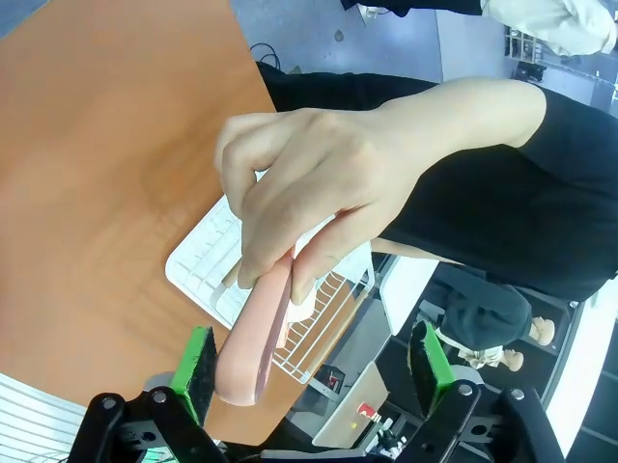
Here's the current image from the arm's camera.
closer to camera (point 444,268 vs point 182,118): point 182,118
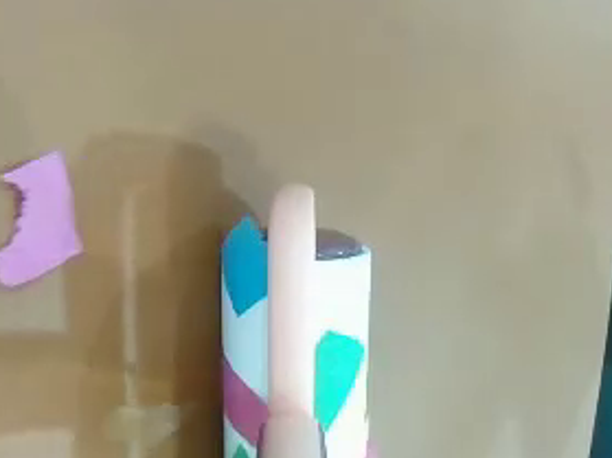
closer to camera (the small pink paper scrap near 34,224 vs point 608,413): small pink paper scrap near 34,224
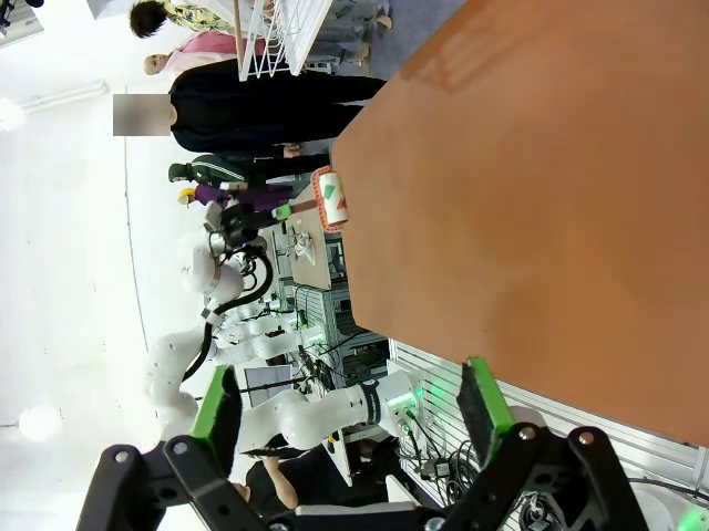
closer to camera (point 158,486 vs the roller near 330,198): point 158,486
